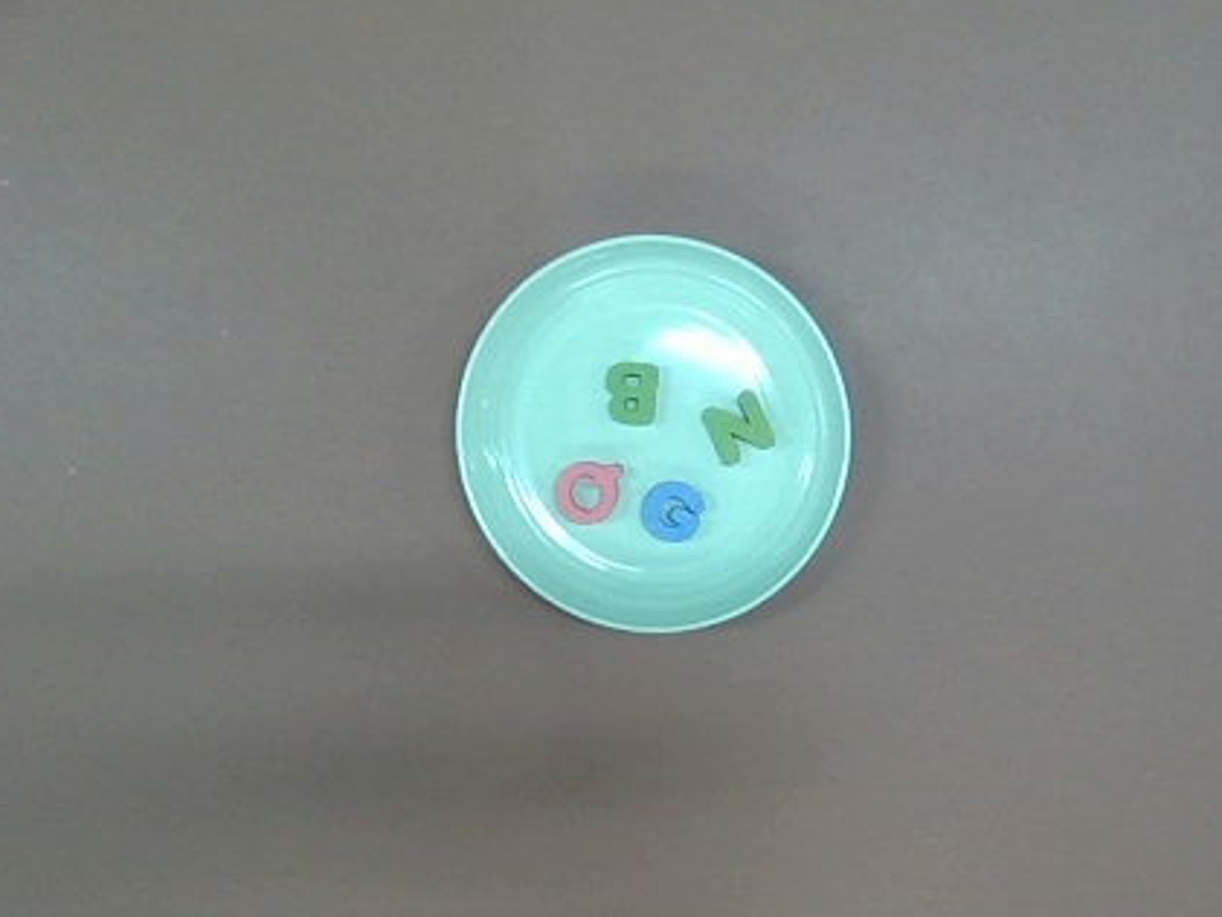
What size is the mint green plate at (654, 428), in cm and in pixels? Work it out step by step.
True size ≈ 19.8 cm
Edges: (653, 236), (653, 631)
Size in pixels = 631 - 236 = 395 px
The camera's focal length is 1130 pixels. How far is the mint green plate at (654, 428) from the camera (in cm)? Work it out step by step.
Depth = focal length * true size / size in pixels = 1130 * 19.8 / 395 = 56.6 cm
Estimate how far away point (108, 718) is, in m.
0.612
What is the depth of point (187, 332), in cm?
57.5
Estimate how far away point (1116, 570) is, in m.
0.608
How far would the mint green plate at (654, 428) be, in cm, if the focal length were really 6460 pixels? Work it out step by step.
Depth = focal length * true size / size in pixels = 6460 * 19.8 / 395 = 323.8 cm
